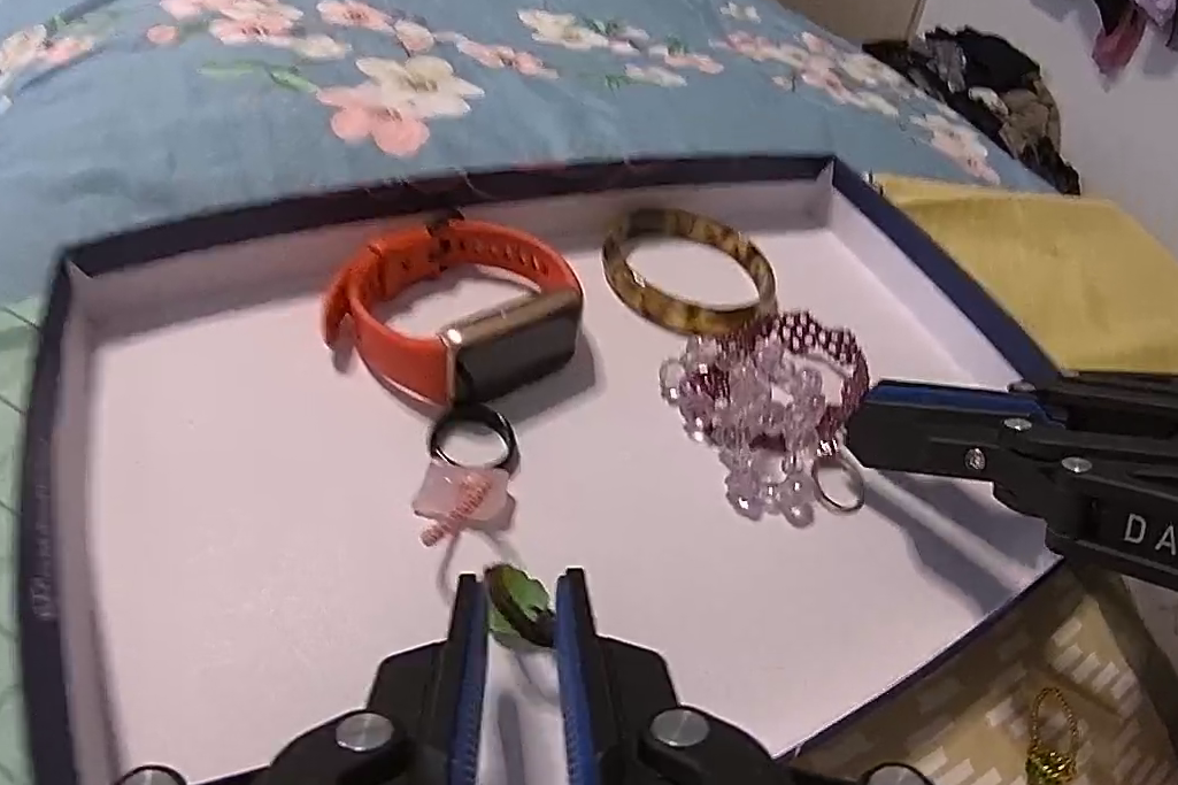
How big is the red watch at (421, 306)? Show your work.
True size ≈ 7.1 cm
Opposite edges: (329, 290), (576, 333)
Size in pixels = √((576 - 329)² + (333 - 290)²) = 251 px
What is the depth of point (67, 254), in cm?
17.7
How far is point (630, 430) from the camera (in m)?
0.19
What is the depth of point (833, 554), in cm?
17.3
